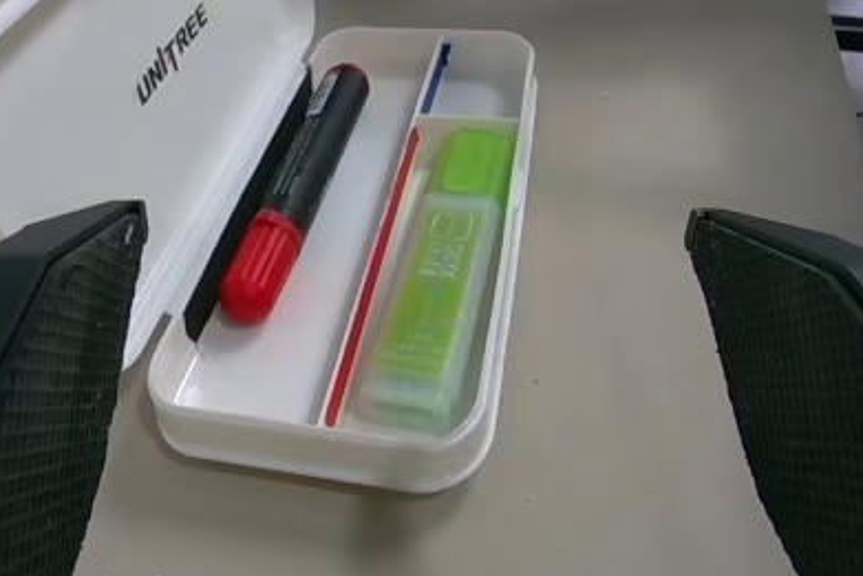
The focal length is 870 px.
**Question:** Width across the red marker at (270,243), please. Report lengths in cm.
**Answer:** 1.8 centimeters

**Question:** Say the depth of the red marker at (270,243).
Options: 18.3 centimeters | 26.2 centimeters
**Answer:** 26.2 centimeters

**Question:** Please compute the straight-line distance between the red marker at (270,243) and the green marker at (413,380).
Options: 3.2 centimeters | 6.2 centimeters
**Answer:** 6.2 centimeters

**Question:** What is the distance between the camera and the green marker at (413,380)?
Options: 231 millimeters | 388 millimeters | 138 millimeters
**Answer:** 231 millimeters

